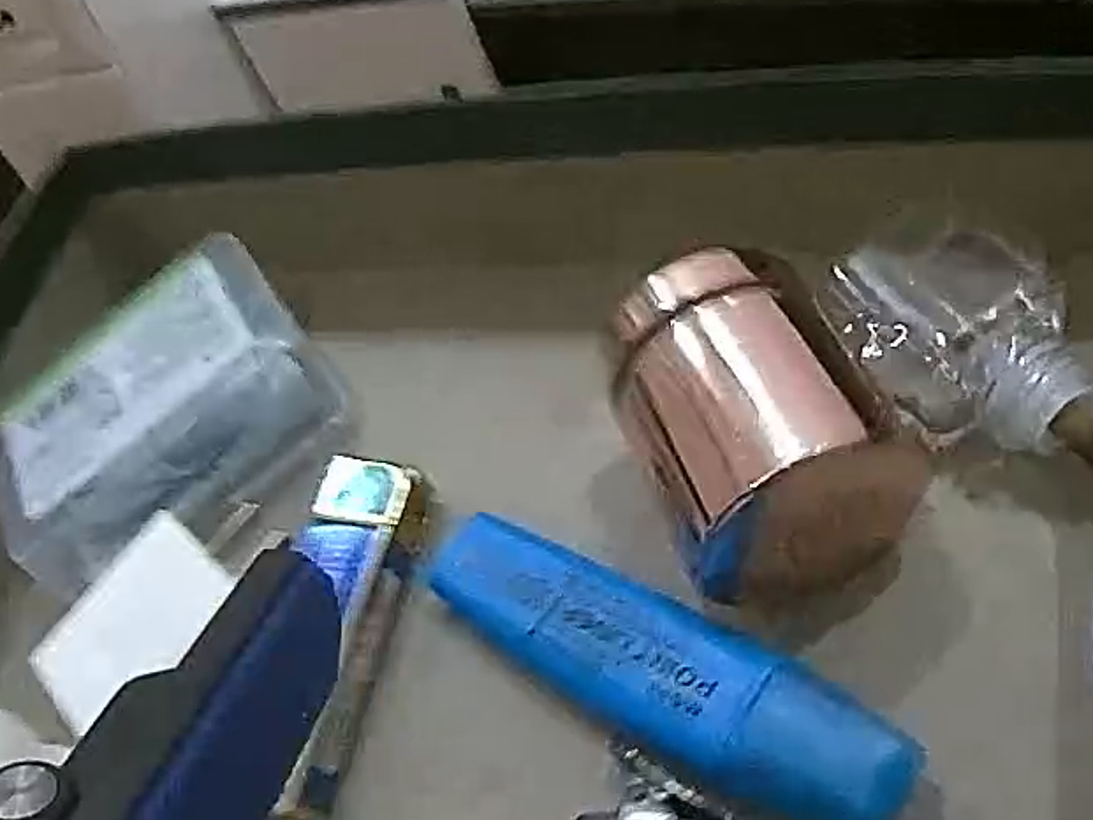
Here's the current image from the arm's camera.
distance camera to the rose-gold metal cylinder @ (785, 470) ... 17 cm
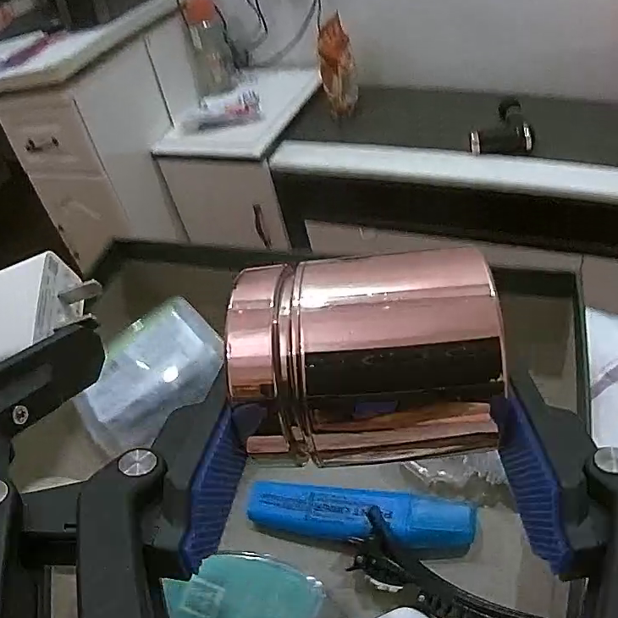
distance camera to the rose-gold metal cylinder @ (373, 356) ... 10 cm
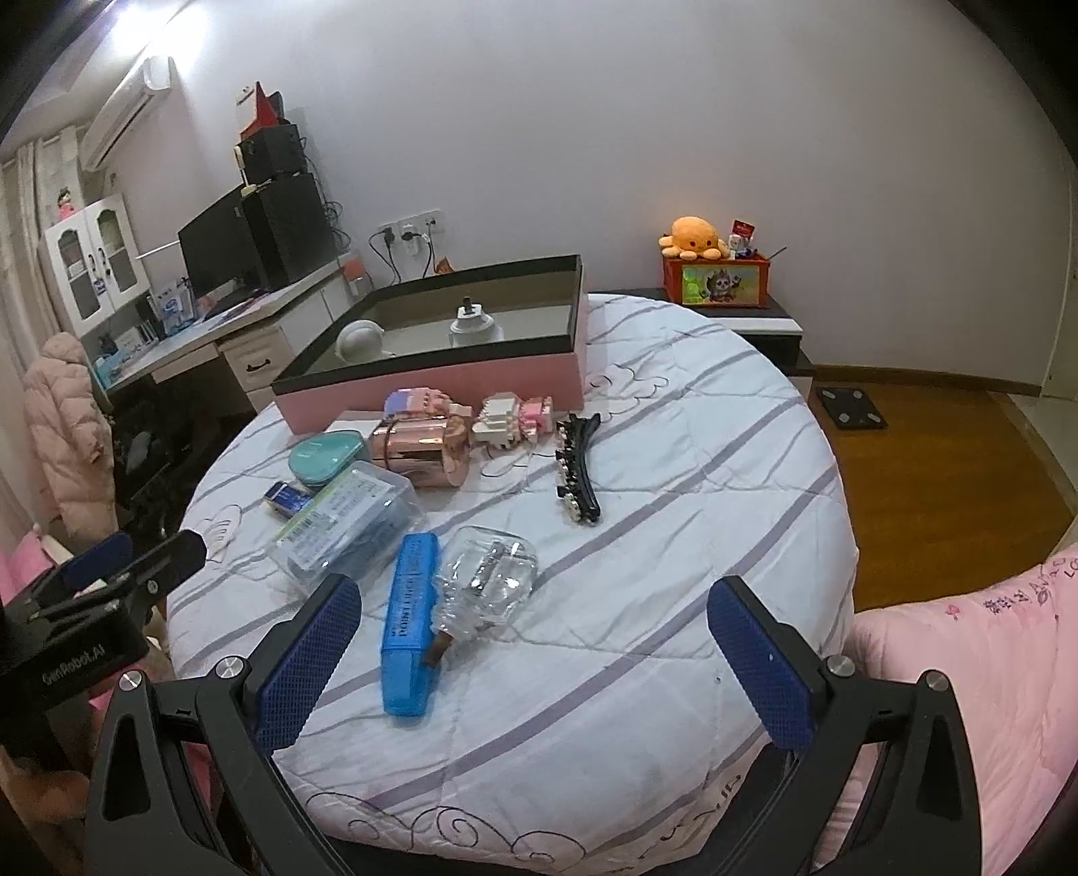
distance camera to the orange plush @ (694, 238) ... 101 cm
